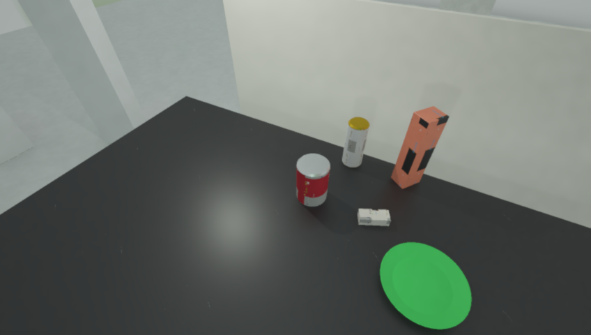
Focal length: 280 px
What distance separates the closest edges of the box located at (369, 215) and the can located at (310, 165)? 3.2in
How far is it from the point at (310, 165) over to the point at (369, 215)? 6.9in
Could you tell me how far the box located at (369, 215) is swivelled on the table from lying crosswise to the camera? 3°
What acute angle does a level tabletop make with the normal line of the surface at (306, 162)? 90°
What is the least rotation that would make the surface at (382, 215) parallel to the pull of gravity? 90°
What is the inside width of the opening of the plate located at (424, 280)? 6.2in
